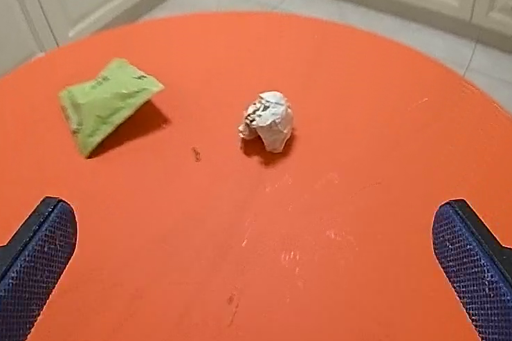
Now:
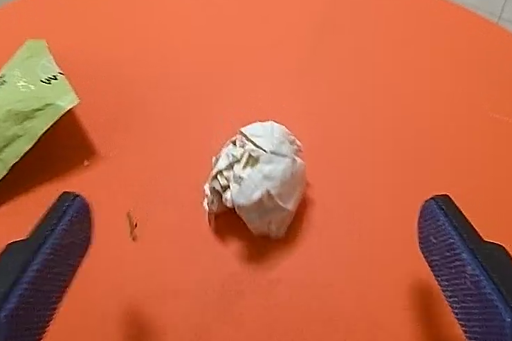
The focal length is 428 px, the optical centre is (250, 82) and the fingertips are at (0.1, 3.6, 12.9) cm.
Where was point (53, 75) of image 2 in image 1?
[141, 75]
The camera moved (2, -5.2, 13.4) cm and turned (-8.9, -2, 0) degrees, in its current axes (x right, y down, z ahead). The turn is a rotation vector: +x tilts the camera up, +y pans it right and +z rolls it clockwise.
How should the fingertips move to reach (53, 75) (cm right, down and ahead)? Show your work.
In image 1: (141, 75)
Lens distortion: too large to triangulate
Depth ≈ 18.2 cm
Right of the camera ≈ -9.1 cm
Down from the camera ≈ -0.3 cm
From the fingertips = (right, down, depth) - fingertips = (-9.1, -0.3, 18.2) - (0.1, 3.6, 12.9) = (-9.2, -3.9, 5.3) cm
Between the fingers? no
